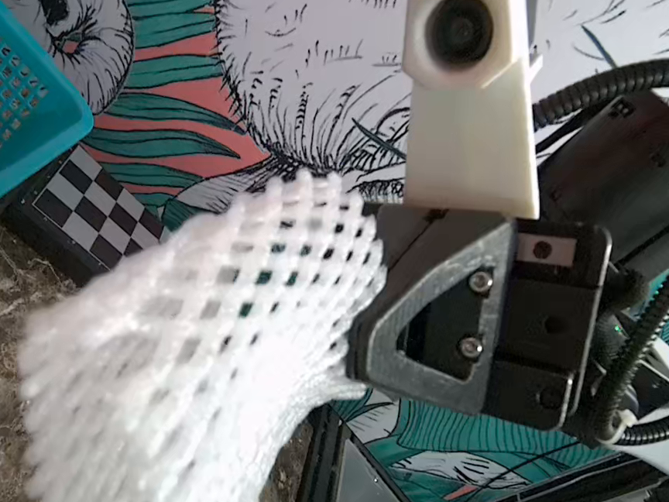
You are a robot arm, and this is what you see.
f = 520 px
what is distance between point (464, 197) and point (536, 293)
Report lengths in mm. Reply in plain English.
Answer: Straight-line distance, point (464, 197) to point (536, 293): 41 millimetres.
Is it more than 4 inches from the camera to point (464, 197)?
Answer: yes
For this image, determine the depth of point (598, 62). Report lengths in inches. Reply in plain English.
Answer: Point (598, 62) lies at roughly 23.3 inches from the camera.
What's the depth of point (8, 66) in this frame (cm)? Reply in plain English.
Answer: Relative to the camera, point (8, 66) sits at a depth of 46.2 centimetres.
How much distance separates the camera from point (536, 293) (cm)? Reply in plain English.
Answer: Point (536, 293) has a depth from the camera of 19.5 centimetres.
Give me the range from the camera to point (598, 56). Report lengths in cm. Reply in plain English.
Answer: The distance between the lens and point (598, 56) is 59.2 centimetres.
